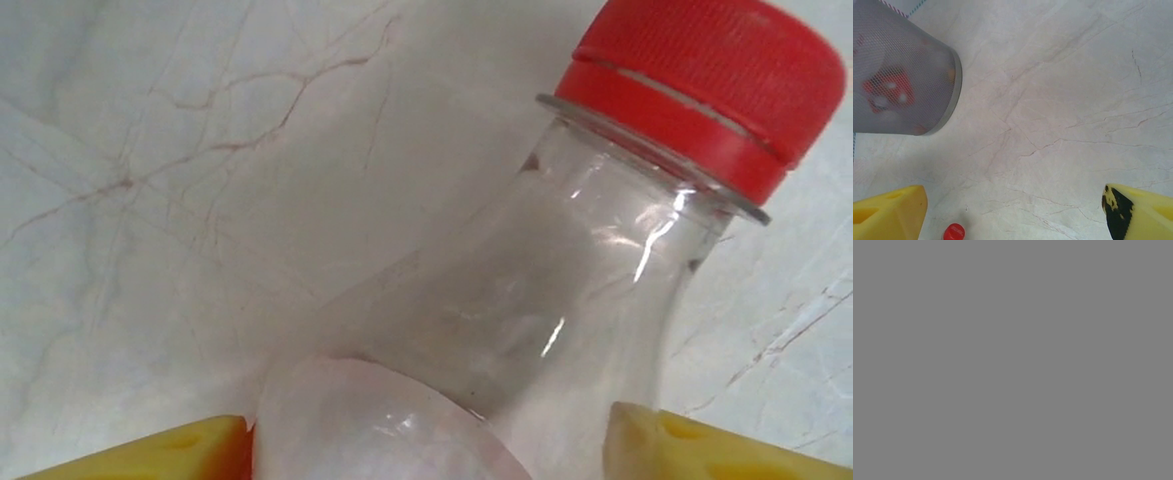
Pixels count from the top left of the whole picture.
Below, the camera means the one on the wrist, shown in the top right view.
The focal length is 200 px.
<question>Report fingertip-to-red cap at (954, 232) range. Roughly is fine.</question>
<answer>The fingertips are 268 mm from the red cap at (954, 232).</answer>
